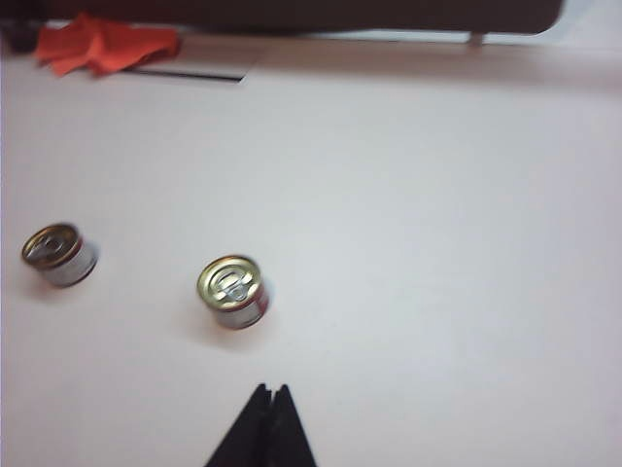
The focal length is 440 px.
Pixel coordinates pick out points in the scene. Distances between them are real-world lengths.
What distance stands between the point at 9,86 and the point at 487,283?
0.804 metres

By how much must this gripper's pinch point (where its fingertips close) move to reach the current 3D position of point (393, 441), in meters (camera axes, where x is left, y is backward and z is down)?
(-0.062, -0.212, 0.107)

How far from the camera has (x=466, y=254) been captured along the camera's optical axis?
400mm

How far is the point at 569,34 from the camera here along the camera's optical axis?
618 mm

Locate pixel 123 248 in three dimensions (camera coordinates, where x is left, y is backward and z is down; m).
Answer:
(0.200, -0.460, 0.017)

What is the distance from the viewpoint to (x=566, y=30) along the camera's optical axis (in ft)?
2.055

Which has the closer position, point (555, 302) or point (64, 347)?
point (555, 302)

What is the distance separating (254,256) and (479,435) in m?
0.243

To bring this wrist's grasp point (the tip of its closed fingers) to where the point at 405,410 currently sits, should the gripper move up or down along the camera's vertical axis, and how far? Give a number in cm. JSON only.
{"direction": "down", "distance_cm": 9.1}

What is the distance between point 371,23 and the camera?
65.0 centimetres

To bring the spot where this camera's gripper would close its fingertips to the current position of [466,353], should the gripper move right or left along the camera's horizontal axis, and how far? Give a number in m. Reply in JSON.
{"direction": "right", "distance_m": 0.124}

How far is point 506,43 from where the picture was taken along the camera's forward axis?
0.623 metres

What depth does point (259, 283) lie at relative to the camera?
0.365 meters

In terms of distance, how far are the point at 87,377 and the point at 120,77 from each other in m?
0.510

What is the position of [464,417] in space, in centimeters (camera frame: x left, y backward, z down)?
(-10.3, -31.1, 13.0)

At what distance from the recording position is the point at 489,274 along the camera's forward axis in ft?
1.256

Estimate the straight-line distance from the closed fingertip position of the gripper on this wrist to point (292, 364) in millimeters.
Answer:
266

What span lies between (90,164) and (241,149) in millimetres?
195

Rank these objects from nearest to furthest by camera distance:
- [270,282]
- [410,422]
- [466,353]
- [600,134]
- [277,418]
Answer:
[277,418]
[410,422]
[466,353]
[270,282]
[600,134]

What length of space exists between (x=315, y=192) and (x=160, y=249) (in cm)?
17.1

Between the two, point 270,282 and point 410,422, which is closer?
point 410,422

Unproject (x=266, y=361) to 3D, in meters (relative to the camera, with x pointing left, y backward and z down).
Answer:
(0.040, -0.357, 0.104)

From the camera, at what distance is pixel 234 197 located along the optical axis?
0.489m

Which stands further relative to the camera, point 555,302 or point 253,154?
point 253,154

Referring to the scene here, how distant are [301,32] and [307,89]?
166mm

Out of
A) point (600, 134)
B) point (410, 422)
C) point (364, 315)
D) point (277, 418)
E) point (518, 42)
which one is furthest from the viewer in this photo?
point (518, 42)

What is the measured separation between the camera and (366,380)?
13.26 inches
